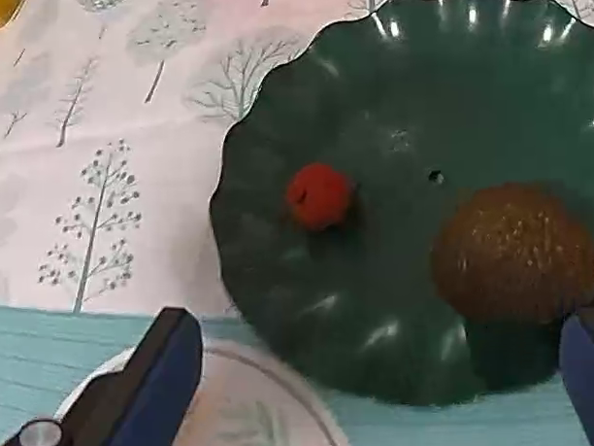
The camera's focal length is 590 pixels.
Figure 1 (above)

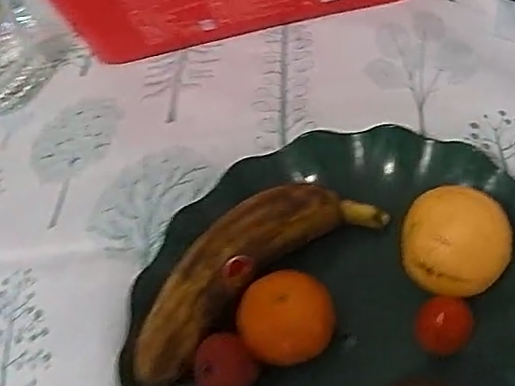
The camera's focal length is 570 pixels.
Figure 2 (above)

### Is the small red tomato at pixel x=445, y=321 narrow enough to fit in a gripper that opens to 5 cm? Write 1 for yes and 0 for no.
1

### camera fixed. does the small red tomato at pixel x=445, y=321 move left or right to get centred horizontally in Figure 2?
Left.

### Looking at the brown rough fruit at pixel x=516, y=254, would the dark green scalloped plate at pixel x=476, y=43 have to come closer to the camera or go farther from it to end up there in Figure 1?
Closer.

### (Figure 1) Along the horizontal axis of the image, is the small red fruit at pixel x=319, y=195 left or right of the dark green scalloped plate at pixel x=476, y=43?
Left.

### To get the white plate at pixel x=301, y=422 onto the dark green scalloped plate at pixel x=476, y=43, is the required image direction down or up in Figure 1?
Up.

